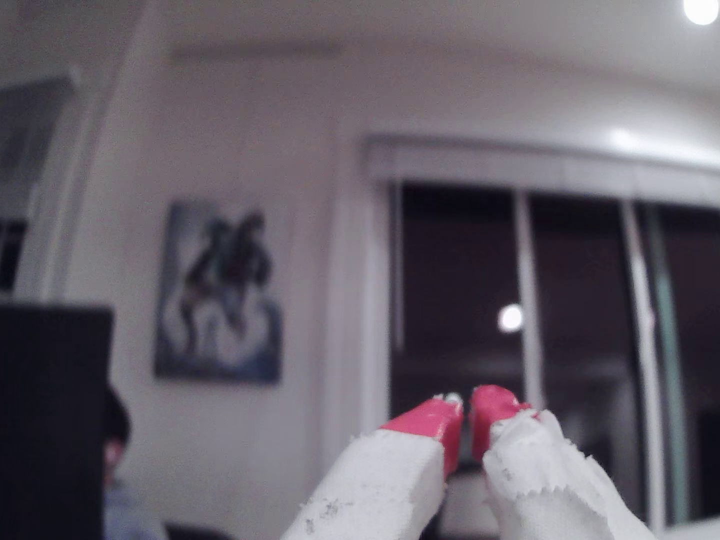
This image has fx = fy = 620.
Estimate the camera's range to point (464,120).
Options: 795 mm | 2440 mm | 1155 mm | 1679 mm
1155 mm
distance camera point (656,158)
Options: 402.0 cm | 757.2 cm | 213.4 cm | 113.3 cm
113.3 cm
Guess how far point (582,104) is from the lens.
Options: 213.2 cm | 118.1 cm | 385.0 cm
118.1 cm
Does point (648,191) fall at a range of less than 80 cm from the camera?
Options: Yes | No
No
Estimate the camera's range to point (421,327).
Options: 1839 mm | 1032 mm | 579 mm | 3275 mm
1032 mm
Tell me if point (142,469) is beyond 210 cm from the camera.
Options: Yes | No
No
